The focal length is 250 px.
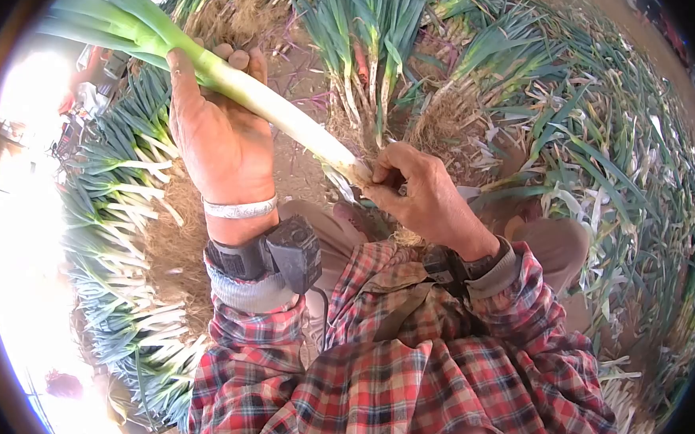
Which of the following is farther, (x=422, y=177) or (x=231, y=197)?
(x=422, y=177)

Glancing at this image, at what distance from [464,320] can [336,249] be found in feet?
0.908

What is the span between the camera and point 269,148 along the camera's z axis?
16.8 centimetres

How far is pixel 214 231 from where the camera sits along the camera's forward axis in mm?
170

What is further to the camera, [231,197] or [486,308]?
[486,308]

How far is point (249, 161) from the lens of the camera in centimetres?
15.6

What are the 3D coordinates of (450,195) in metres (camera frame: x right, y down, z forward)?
(0.100, -0.022, 0.222)

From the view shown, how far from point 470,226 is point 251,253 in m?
0.200

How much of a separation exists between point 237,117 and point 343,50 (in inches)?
33.29

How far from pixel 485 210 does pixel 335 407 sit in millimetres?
791

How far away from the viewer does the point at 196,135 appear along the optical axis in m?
0.125

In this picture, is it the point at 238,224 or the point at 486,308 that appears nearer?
the point at 238,224

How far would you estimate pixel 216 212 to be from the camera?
0.152m

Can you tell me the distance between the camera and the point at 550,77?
0.709 meters

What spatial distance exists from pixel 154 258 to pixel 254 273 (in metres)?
0.853

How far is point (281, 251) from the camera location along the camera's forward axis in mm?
162

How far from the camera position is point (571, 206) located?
0.566 meters

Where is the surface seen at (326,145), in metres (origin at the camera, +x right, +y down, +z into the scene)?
(-0.020, -0.067, 0.222)

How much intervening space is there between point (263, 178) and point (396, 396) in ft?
0.652

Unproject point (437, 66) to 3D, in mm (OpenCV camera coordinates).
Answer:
(370, -630, 824)

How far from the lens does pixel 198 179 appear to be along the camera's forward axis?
0.454 feet
